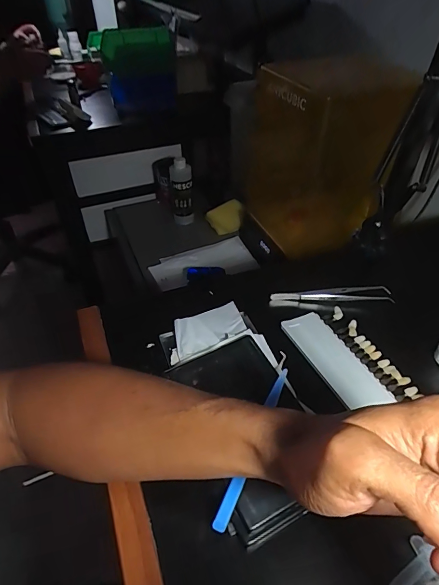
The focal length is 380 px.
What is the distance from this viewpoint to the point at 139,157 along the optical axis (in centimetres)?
102.8

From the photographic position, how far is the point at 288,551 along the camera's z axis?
10.63 inches

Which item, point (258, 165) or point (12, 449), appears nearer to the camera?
point (12, 449)

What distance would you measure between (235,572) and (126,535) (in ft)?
0.262

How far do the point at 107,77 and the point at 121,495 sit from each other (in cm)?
112.7

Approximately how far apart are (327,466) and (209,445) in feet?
0.300

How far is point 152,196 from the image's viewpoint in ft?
3.636

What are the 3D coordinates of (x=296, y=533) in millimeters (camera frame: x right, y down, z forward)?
(56, 174, 276)

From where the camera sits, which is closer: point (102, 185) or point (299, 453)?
point (299, 453)

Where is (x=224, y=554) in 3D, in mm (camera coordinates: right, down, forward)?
(3, 187, 271)

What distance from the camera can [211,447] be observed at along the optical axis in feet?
0.773

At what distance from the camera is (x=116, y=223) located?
107.1cm

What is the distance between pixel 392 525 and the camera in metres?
0.266

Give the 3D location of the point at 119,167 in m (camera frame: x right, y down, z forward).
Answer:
(-0.270, -0.337, 1.030)

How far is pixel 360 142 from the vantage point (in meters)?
0.917

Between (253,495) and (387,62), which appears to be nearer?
(253,495)

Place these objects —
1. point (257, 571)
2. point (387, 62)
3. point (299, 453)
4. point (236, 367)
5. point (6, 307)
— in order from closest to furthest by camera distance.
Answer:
point (299, 453) < point (257, 571) < point (236, 367) < point (387, 62) < point (6, 307)

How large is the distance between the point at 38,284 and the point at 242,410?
174.0cm

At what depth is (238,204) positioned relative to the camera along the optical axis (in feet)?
3.070

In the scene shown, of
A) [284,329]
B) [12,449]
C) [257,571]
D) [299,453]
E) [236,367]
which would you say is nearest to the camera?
[299,453]

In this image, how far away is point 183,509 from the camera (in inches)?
11.28

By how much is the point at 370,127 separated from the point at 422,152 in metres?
0.561

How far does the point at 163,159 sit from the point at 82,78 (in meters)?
0.496
